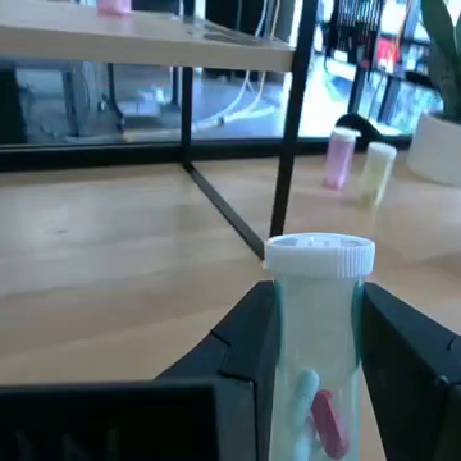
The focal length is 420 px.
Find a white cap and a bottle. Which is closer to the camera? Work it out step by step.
White cap: at (307, 255), depth ≈ 9.5 cm
Bottle: at (382, 153), depth ≈ 39.7 cm
Depths: 9.5 < 39.7
Closer to the camera: white cap
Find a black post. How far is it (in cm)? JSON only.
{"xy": [302, 56], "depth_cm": 23.7}
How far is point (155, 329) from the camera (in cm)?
23.6
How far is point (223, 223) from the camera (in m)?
0.356
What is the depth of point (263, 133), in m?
0.532
